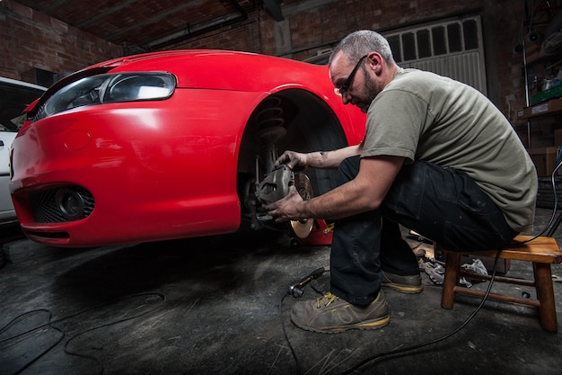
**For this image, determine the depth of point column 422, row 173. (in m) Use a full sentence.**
From the lens, point column 422, row 173 is about 0.991 m away.

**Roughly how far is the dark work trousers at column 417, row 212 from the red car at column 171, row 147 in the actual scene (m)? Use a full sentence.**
A straight line from the dark work trousers at column 417, row 212 to the red car at column 171, row 147 would be 0.755 m long.

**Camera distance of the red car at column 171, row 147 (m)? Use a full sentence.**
In camera coordinates, the red car at column 171, row 147 has a depth of 1.048 m.

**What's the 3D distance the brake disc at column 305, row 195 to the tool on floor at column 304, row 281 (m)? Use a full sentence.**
In the real scene, the brake disc at column 305, row 195 and the tool on floor at column 304, row 281 are separated by 0.397 m, point to point.

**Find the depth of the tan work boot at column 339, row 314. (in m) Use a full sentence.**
The photo places the tan work boot at column 339, row 314 at a depth of 1.024 m.

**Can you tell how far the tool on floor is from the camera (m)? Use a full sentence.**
Measured from the camera, the tool on floor is 1.297 m away.

